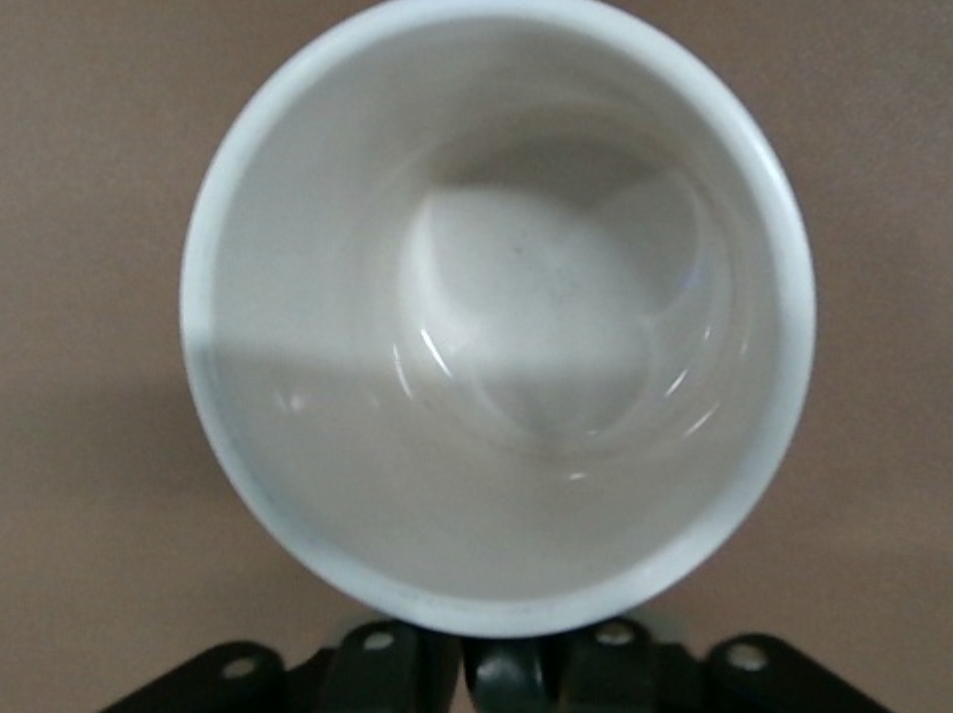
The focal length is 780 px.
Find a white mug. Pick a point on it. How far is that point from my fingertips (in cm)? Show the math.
Where the fingertips would meet: at (514, 572), depth ≈ 16.4 cm
White mug: at (496, 292), depth ≈ 18.4 cm
Forward = object depth - fingertip depth = 18.4 - 16.4 = 2.0 cm
Right of the fingertips ≈ -0.6 cm
Down from the fingertips ≈ -5.9 cm
Straight-line distance = sqrt(forward^2 + right^2 + down^2) = sqrt(2.0^2 + (-0.6)^2 + (-5.9)^2) = 6.3 cm
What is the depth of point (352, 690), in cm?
10.3
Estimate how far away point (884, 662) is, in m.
0.187
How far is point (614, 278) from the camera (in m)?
0.180
